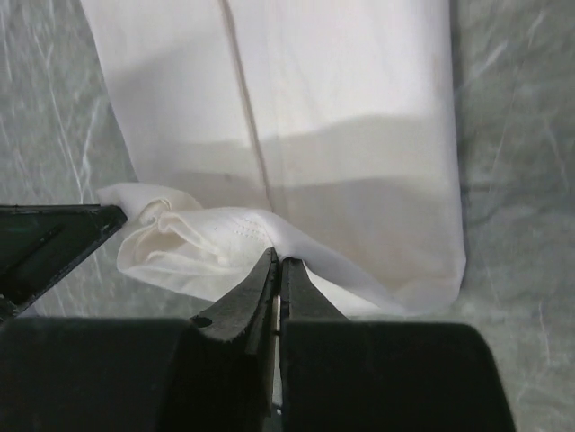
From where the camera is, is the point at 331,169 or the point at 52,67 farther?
the point at 52,67

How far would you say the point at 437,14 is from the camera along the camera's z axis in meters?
0.15

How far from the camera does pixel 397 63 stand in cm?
16.4

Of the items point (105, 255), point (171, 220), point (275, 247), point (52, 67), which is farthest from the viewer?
point (105, 255)

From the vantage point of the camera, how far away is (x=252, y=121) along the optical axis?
0.736ft

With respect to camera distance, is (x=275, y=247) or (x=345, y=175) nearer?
(x=275, y=247)

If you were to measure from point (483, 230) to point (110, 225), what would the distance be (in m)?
0.23

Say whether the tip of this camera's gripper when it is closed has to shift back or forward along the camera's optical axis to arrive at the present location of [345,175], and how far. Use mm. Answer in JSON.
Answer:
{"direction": "forward", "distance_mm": 52}

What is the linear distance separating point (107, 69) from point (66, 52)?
5.7 cm

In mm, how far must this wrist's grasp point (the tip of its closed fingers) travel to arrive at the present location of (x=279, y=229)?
13

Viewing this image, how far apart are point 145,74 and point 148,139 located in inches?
1.93

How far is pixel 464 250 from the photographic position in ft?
0.61

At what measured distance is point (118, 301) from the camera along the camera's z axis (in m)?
0.44

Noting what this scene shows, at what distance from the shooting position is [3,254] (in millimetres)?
208

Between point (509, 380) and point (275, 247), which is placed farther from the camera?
point (509, 380)

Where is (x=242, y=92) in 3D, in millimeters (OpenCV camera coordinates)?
(-33, -77, 221)

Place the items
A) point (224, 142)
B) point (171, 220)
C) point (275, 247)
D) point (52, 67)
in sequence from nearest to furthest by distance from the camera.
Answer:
point (275, 247), point (171, 220), point (224, 142), point (52, 67)

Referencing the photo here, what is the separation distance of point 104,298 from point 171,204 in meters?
0.32

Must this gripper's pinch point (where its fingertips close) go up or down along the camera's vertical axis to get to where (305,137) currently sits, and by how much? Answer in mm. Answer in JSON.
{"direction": "up", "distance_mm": 64}

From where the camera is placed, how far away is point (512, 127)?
0.16 m

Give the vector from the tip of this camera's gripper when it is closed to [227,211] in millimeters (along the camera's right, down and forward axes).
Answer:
(-29, -20, 31)

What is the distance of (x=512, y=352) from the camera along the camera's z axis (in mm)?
196

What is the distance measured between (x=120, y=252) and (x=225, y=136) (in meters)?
0.11

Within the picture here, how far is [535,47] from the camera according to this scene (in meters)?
0.14

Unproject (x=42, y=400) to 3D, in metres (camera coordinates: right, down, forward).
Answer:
(-0.021, 0.016, 0.029)

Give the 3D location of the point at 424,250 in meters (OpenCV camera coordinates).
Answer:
(0.071, 0.020, 0.193)
